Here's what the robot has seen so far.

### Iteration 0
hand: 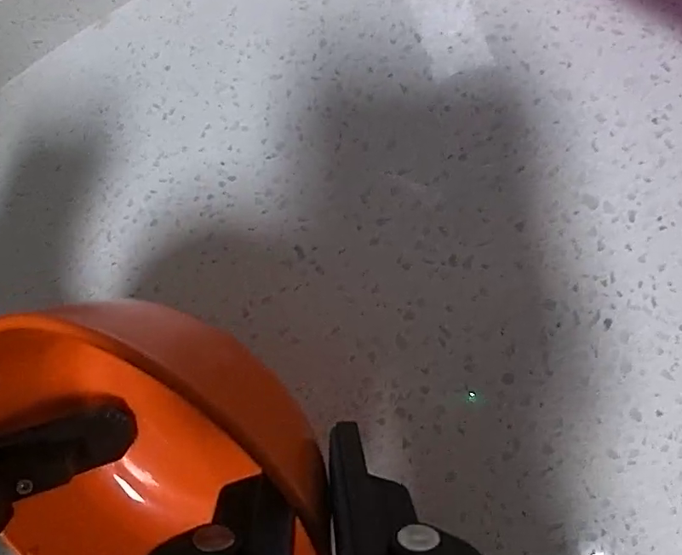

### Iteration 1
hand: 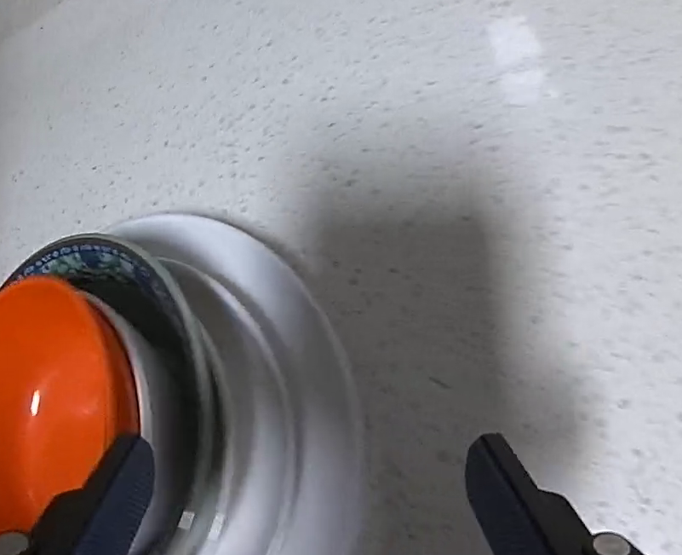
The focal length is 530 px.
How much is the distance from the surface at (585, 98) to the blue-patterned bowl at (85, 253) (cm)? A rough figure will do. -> 23 cm
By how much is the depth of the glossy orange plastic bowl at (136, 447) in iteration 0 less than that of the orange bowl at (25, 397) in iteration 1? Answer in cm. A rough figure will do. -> 3 cm
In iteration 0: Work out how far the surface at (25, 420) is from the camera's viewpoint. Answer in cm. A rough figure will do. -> 13 cm
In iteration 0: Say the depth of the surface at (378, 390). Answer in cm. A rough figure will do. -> 17 cm
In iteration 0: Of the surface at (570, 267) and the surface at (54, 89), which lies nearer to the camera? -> The surface at (570, 267)
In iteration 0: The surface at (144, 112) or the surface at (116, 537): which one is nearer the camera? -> The surface at (116, 537)
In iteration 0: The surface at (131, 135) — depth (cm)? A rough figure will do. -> 23 cm
